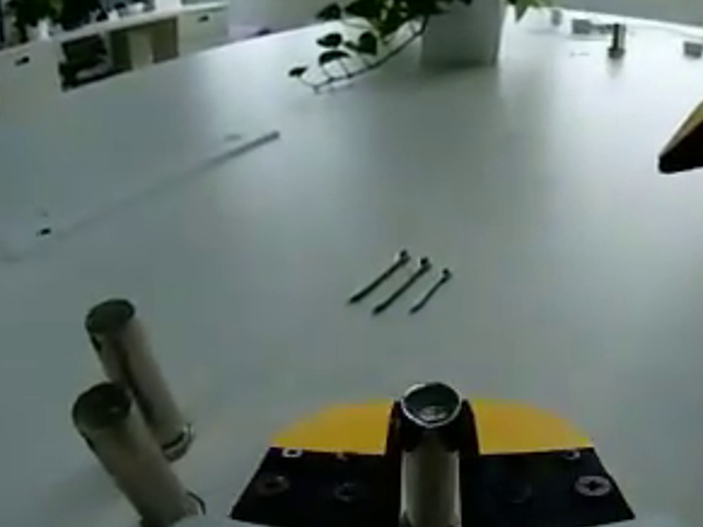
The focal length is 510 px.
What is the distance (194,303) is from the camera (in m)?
0.280

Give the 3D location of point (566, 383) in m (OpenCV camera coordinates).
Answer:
(0.093, 0.056, 0.208)

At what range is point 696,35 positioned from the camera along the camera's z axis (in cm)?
123.6

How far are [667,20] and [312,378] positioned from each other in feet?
7.696

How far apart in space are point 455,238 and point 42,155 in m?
0.492

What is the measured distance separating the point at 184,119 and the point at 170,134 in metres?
0.055

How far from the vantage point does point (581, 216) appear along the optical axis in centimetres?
33.1

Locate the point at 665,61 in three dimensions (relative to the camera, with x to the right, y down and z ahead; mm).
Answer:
(621, -384, 814)

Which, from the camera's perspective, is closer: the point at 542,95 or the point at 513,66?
the point at 542,95

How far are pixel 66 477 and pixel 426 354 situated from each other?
0.566 feet

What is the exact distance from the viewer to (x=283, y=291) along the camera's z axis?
0.938ft

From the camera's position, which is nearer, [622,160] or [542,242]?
[542,242]

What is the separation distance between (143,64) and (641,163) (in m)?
3.567

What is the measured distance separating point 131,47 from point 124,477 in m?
3.714

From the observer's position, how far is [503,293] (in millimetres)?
267

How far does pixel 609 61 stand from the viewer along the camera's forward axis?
0.799 meters

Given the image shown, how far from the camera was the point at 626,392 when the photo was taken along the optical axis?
19.6 centimetres

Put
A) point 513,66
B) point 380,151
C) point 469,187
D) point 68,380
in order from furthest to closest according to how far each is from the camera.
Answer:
point 513,66 → point 380,151 → point 469,187 → point 68,380

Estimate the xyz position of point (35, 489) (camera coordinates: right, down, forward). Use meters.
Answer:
(-0.133, 0.100, 0.169)

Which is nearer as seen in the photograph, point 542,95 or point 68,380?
point 68,380

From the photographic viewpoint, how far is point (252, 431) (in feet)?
0.665

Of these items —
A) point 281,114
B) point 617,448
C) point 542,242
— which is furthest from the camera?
point 281,114

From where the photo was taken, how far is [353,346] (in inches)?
9.59
